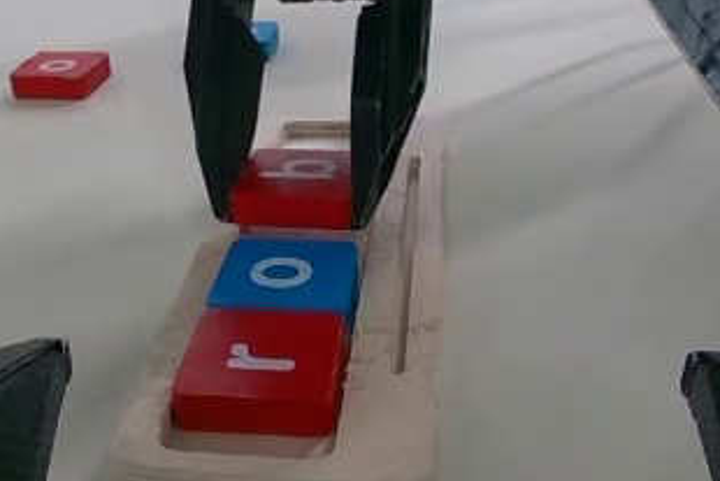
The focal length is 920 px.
how wide would u say the red block seen at 258,372 is
[m] -> 0.030 m
So how long's the blue block seen at 284,275 (m)? -> 0.029 m
